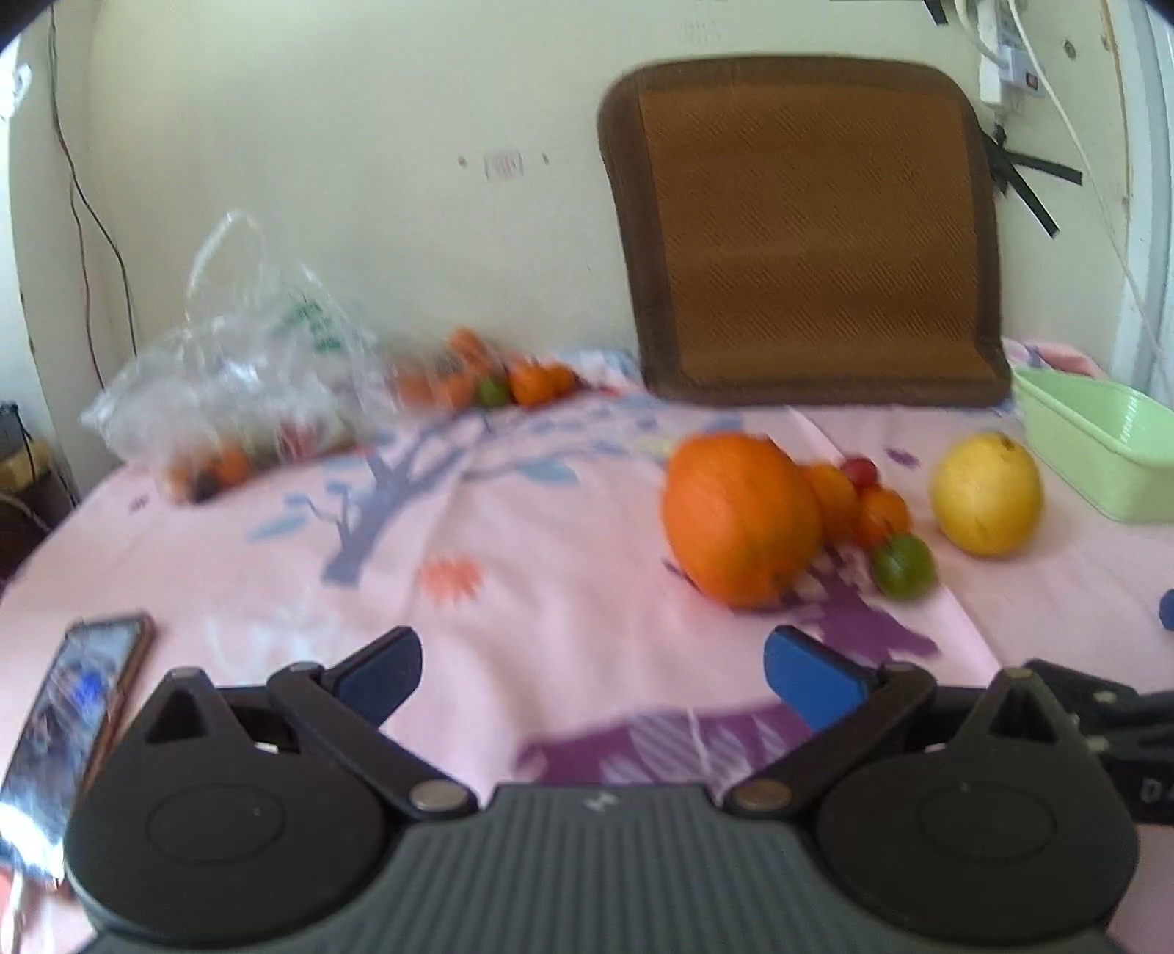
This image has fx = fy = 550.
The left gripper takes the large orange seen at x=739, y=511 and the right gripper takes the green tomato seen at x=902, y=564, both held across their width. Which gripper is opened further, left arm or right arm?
Left arm
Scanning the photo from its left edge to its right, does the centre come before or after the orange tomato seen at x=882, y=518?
Before
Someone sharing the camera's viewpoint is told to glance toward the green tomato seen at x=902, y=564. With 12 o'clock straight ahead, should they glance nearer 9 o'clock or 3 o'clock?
3 o'clock
